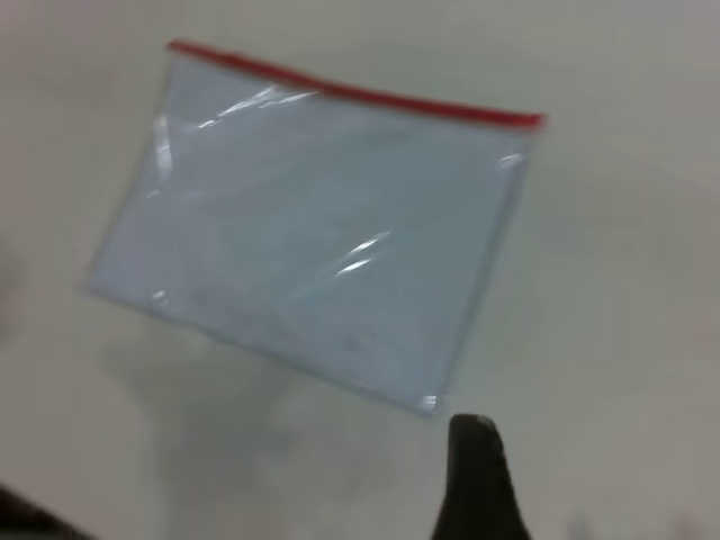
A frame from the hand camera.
* **the zipper at pixel (360,92) distance to camera (inches):** 22
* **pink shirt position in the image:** no pink shirt visible
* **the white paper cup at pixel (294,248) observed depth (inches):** no white paper cup in this image
* **bag (x, y):** (315,226)
